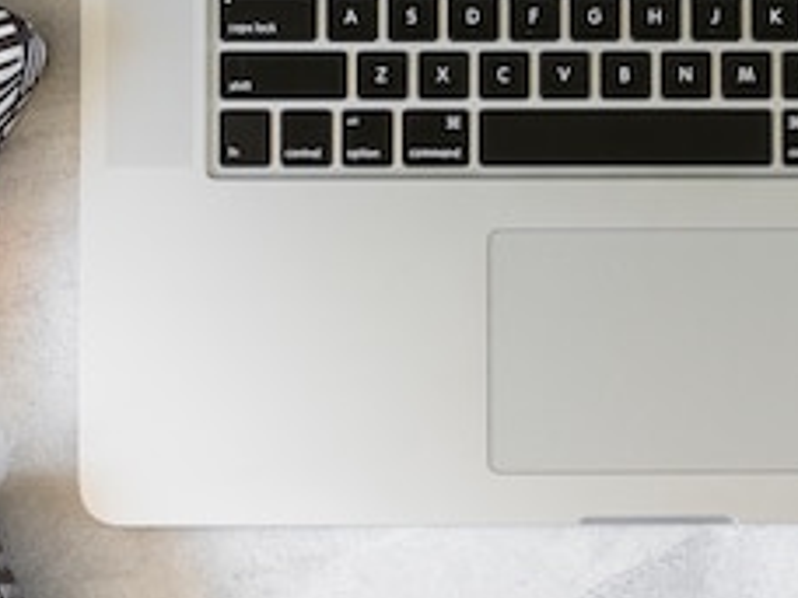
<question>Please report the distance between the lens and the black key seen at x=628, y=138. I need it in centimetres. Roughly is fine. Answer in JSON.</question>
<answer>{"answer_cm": 92}</answer>
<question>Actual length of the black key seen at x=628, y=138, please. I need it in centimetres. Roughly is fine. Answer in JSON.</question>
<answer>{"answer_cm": 9}</answer>
